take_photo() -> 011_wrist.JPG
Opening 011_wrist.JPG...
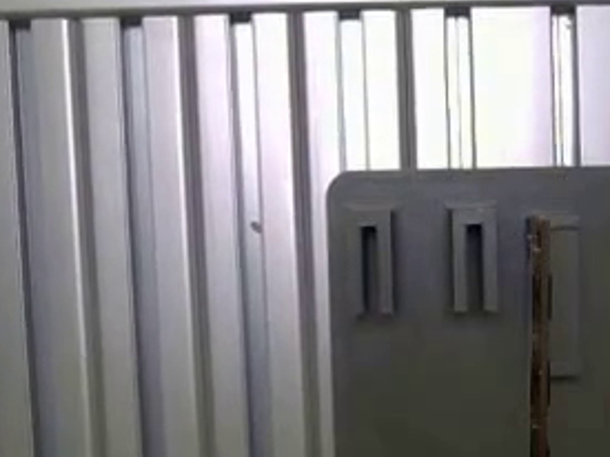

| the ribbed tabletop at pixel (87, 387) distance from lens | 34 cm. |
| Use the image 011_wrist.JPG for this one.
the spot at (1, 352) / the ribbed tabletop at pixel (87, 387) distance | 3 cm. |
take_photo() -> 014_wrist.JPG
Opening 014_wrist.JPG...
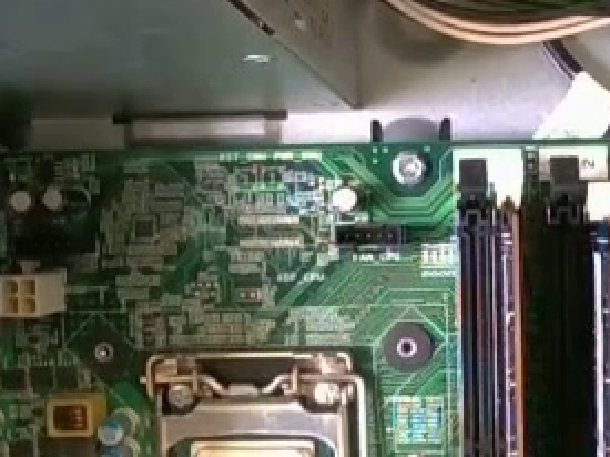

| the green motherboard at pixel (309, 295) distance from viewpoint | 22 cm. |
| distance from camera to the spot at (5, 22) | 12 cm. |
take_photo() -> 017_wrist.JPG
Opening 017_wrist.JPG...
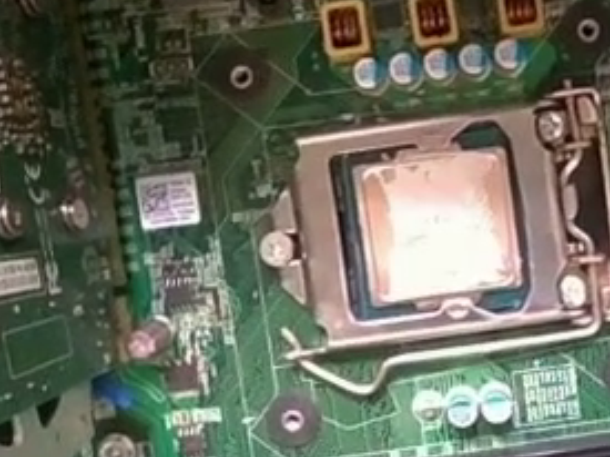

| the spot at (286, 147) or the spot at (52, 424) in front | The spot at (52, 424). |
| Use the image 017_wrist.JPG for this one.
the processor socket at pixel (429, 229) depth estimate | 18 cm. |
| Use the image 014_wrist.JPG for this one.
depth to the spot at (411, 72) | 22 cm. |
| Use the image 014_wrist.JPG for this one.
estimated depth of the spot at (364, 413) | 21 cm. |
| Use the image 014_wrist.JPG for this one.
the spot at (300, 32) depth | 15 cm. |
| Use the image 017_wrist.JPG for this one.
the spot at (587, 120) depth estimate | 18 cm. |
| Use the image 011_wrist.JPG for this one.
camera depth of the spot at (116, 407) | 34 cm. |
